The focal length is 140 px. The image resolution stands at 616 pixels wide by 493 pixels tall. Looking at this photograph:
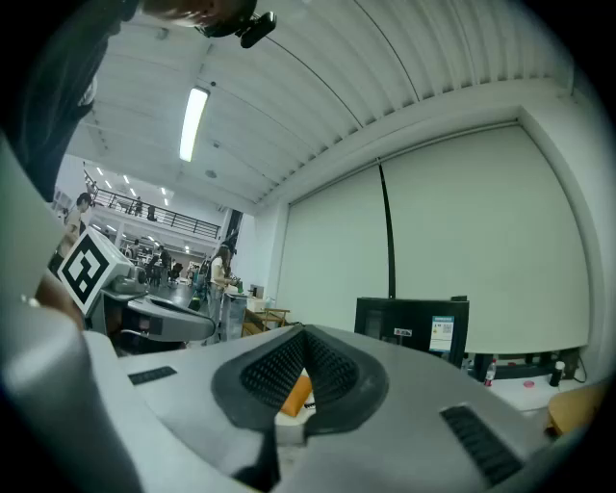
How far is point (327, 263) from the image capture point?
172.0 centimetres

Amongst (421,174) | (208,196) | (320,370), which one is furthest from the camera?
(208,196)

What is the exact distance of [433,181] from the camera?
1.042 meters

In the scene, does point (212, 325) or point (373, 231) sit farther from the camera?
point (373, 231)

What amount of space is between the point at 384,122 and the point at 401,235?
1311 millimetres

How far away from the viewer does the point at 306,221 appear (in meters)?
2.211

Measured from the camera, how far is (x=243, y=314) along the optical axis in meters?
1.894

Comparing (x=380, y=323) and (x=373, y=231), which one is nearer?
(x=380, y=323)

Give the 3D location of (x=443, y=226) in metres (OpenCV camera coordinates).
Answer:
(1.115, -0.182, 0.940)

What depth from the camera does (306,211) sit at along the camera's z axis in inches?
89.71

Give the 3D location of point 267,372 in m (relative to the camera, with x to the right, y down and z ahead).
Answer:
(-0.023, 0.069, 0.065)

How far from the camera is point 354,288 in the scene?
1395 millimetres

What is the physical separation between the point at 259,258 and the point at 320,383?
270.7cm

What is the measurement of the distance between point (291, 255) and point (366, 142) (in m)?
1.853

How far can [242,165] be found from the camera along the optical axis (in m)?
2.116

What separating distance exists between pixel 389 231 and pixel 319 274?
941 millimetres

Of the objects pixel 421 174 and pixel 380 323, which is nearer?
pixel 380 323

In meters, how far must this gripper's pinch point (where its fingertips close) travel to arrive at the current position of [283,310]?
1.657

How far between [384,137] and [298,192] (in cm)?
148.7

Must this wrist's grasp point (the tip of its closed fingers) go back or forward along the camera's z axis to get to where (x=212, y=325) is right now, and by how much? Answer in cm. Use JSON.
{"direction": "forward", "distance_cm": 3.8}

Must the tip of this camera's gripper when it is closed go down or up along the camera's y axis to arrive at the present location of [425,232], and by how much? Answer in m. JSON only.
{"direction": "up", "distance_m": 0.192}

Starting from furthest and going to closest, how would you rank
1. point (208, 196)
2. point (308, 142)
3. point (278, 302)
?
1. point (208, 196)
2. point (278, 302)
3. point (308, 142)

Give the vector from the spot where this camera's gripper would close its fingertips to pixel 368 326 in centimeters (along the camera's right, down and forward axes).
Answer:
(22.6, 23.2, 36.6)

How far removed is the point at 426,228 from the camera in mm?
1041

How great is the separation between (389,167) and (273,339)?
1.920m

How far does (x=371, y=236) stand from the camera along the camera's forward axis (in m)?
1.408

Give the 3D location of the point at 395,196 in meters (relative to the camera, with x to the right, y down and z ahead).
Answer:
(0.891, -0.531, 1.315)
